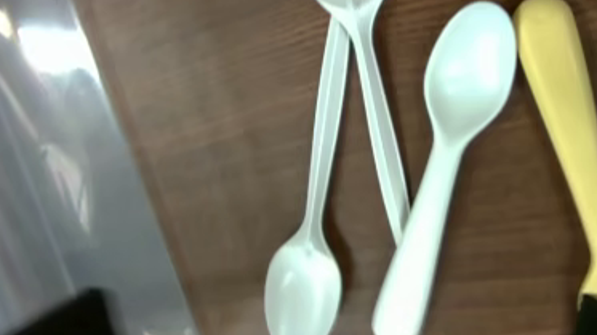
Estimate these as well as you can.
1. How far in front of the end effector tip, along its axis, is the white spoon at pixel [471, 64]? Reply in plain English.
Approximately 12.6 cm.
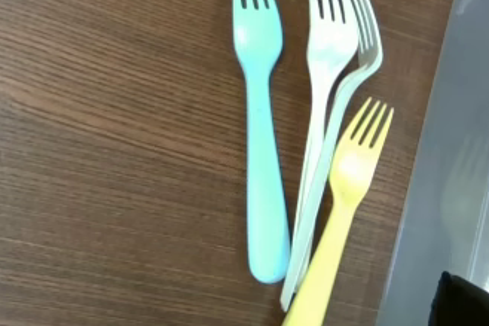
2. How far in front of the end effector tip, along its axis, is the pale blue fork at pixel [256, 21]? Reply in plain English.
Approximately 17.0 cm.
